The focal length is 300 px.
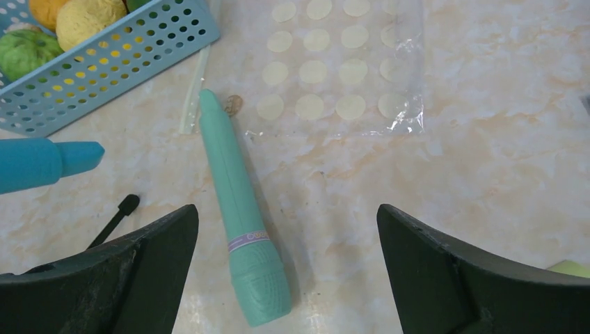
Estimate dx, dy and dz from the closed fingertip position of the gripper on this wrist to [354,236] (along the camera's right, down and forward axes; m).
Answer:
(0.057, 0.040, 0.119)

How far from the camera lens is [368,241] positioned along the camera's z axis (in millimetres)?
265

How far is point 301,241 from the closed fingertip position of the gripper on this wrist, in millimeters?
136

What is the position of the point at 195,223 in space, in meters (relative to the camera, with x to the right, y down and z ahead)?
(-0.048, 0.026, 0.143)

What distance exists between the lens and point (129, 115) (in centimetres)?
36.1

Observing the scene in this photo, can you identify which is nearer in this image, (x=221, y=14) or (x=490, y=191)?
(x=490, y=191)

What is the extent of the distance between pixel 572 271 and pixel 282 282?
0.710 ft

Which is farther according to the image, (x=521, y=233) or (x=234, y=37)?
(x=234, y=37)

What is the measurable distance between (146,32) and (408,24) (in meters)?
0.275

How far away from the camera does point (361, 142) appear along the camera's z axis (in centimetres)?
29.1

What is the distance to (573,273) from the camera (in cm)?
21.8

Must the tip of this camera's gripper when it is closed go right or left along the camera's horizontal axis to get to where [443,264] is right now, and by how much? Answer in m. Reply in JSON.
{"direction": "right", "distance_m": 0.046}

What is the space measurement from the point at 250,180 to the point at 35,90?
24.6 cm

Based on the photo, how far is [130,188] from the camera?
0.332 m

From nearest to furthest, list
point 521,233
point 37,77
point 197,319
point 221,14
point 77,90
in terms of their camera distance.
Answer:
point 521,233 → point 197,319 → point 37,77 → point 77,90 → point 221,14

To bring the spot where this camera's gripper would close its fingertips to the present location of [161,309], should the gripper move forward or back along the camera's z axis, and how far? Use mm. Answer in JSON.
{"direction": "back", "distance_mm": 43}

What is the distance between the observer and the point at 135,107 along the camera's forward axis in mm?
363

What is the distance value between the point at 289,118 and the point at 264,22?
5.24 inches

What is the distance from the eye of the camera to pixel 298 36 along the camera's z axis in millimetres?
341

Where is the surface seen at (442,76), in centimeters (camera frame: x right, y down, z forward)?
(14.4, -9.1, 29.2)

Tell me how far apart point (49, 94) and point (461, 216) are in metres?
0.432

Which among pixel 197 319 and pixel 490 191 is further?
pixel 197 319

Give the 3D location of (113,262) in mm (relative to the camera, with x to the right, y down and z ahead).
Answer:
(-48, 25, 79)

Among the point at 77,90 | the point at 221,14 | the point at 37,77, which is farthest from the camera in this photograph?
the point at 221,14

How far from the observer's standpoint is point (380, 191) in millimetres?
274

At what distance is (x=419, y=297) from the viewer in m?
0.102

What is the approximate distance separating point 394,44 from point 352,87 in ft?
0.211
